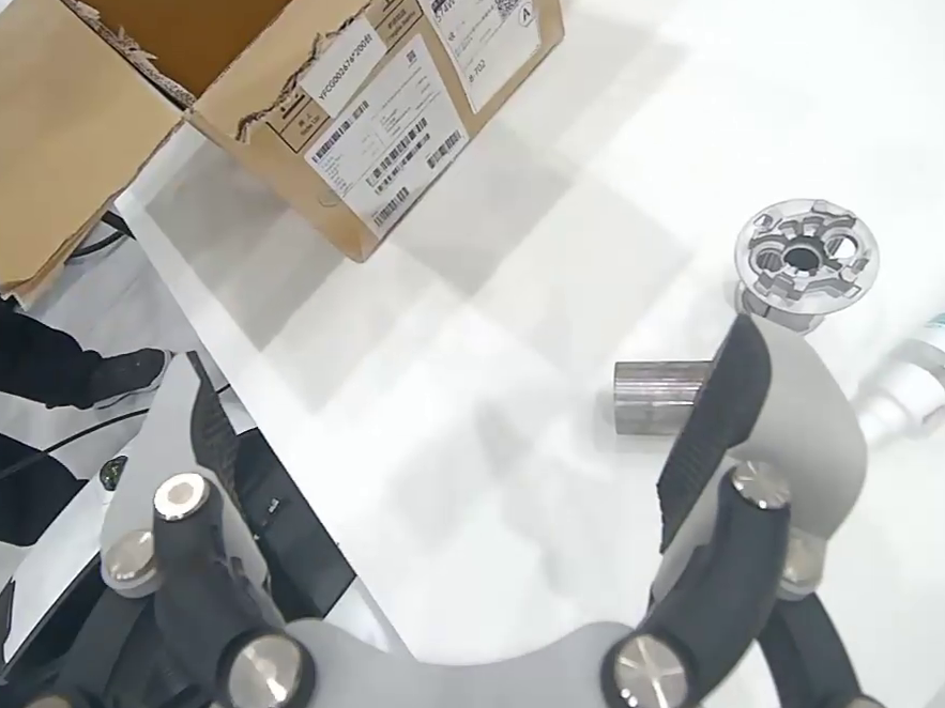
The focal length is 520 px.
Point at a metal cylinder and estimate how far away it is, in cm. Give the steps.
Location: (652, 396)
Endpoints: (661, 362), (661, 434)
Size in pixels = 434 - 362 = 72 px
True size ≈ 3.7 cm
Distance from the camera = focal length × true size / size in pixels = 520 × 3.7 / 72 = 26.7 cm
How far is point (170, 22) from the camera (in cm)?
43.2
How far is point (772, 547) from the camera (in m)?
0.07
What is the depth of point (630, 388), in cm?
25.7
